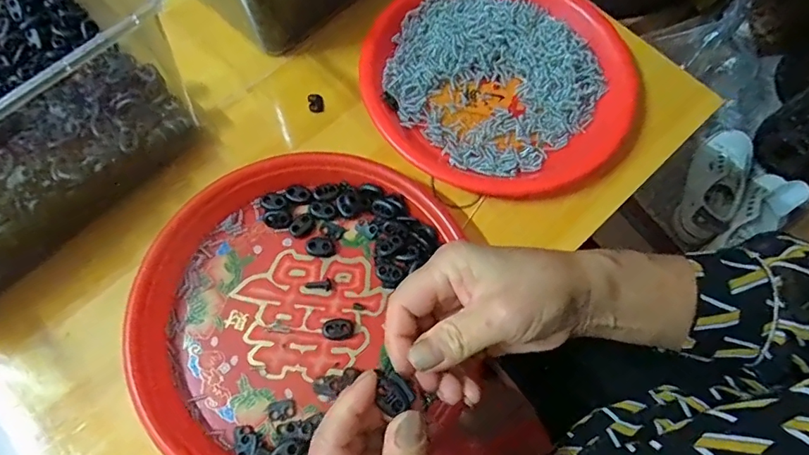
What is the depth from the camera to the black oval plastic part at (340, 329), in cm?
34.7
